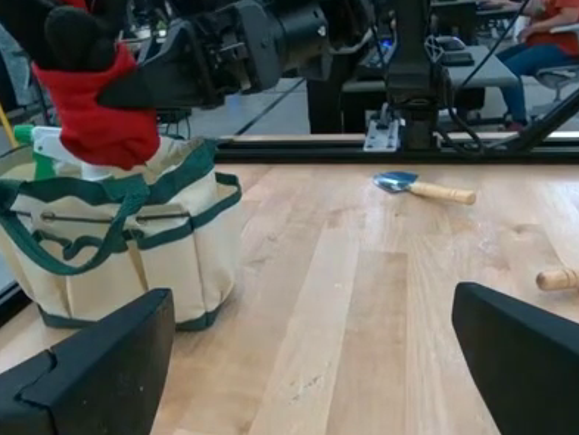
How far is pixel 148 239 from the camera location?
0.32 metres

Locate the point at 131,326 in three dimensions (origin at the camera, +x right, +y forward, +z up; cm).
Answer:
(-2.8, 8.2, -1.9)

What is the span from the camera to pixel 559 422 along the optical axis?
76mm

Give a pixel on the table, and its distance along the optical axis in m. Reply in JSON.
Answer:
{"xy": [366, 273], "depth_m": 0.459}

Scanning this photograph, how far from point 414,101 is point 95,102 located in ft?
1.78

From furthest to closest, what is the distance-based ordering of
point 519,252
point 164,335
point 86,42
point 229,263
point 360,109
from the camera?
point 360,109 > point 519,252 > point 229,263 > point 86,42 > point 164,335

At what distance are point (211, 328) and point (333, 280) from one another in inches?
4.86

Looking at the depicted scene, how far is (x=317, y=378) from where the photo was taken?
0.34m

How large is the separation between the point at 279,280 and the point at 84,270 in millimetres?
190

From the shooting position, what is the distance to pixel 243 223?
0.58 m

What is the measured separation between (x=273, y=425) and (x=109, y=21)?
267 millimetres

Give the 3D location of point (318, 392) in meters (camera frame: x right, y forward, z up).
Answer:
(0.019, 0.323, -0.118)

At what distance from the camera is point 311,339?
37.4 centimetres

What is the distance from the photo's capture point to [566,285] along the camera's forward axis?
1.325 feet

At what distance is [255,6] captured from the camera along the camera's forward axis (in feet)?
0.95

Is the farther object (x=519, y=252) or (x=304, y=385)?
(x=519, y=252)

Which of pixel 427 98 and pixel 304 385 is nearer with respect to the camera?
pixel 304 385

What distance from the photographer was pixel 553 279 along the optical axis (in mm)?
402
